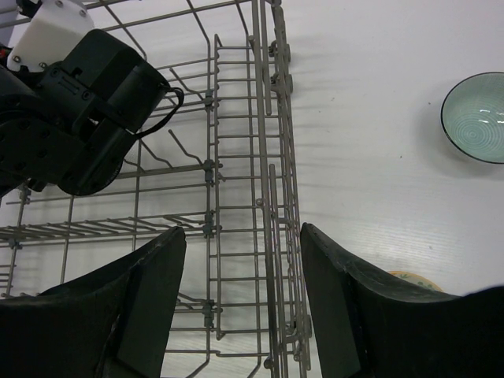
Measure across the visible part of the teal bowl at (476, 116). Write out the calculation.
Actual size: about 9.6 cm
Opposite edges: (472, 75), (472, 157)
Apparent size = 157 - 75 = 82 px
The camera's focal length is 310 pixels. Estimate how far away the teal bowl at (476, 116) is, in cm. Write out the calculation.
Depth = focal length * actual size / apparent size = 310 * 9.6 / 82 = 36.3 cm
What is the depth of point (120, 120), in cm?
23.4
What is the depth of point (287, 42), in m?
0.486
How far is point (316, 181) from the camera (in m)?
0.425
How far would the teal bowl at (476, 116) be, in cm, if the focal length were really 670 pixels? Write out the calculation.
Depth = focal length * actual size / apparent size = 670 * 9.6 / 82 = 78.4 cm
